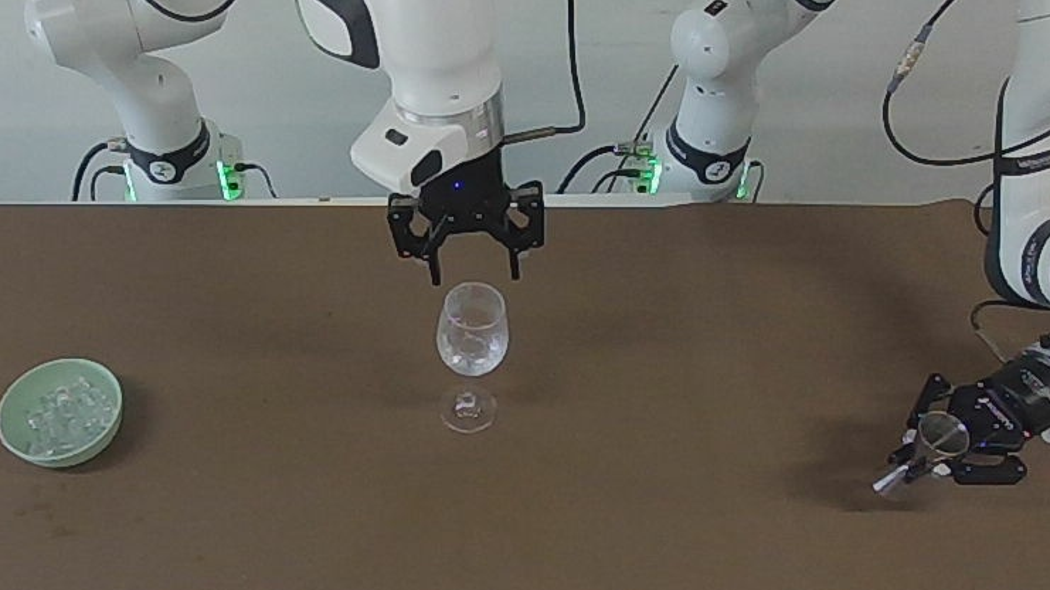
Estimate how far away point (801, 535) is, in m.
0.953
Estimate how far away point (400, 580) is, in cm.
91.9
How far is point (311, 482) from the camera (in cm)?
98.7
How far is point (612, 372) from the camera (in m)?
1.083
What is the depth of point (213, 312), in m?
1.129
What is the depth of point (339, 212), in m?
1.238
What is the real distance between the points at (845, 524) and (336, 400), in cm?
59.6
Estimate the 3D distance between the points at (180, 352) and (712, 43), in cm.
76.8
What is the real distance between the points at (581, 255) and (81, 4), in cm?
71.2
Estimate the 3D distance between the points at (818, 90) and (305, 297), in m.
1.316
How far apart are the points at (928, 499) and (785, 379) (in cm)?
20.6
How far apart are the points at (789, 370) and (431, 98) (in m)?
0.646
